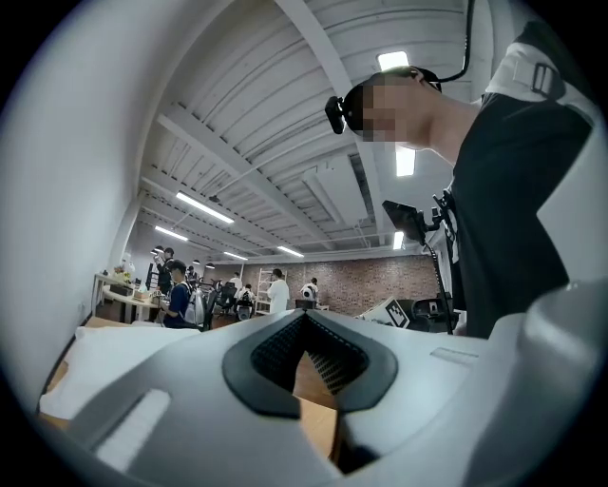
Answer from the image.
Depth estimate for pixel 336,156, please. About 188 centimetres.
between pixel 271,161 and pixel 275,197 which is further from camera Pixel 275,197.
Along the viewing direction, how far away is pixel 179,172? About 222 centimetres.
How far away does pixel 179,192 sit from the point where this was shot? About 189 centimetres.
camera to pixel 262,179 distance pls About 234 centimetres.
How far is pixel 394,161 from where the picture was taken? About 176 centimetres.
